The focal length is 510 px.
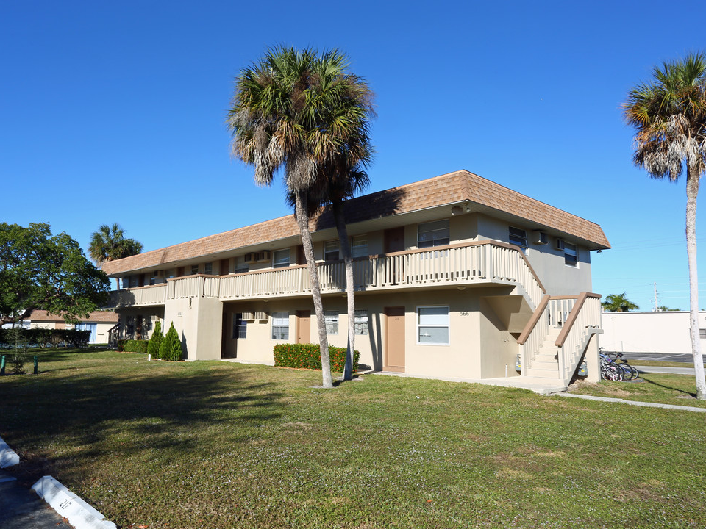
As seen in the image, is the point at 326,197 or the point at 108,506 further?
the point at 326,197

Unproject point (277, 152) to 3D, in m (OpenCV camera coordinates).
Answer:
(-1.99, -2.96, 13.46)

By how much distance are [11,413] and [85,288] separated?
24.1 m

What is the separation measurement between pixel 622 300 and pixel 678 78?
4840cm

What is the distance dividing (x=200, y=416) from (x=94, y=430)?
6.29ft

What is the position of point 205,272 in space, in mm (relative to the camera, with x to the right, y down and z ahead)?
(-8493, 483, 29233)

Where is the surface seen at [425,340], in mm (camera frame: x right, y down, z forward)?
(2462, 2592, 17561)

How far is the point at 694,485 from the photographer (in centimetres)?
599

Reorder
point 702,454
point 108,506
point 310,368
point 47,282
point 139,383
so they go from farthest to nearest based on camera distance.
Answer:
point 47,282 > point 310,368 > point 139,383 > point 702,454 > point 108,506

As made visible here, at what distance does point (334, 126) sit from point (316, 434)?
8452 mm

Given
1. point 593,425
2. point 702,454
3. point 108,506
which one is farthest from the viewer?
point 593,425

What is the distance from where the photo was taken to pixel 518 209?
1726 cm

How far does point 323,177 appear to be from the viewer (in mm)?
14582

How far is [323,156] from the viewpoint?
1347 cm

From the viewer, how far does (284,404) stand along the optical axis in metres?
11.1

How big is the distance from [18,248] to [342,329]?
804 inches

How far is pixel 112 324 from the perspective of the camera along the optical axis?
201ft

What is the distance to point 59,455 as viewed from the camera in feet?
21.7

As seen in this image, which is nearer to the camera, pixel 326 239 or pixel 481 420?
pixel 481 420

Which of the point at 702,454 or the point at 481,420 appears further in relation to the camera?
the point at 481,420

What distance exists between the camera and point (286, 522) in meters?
4.58

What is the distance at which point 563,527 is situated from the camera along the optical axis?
4600mm

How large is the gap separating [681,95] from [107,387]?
1674 cm
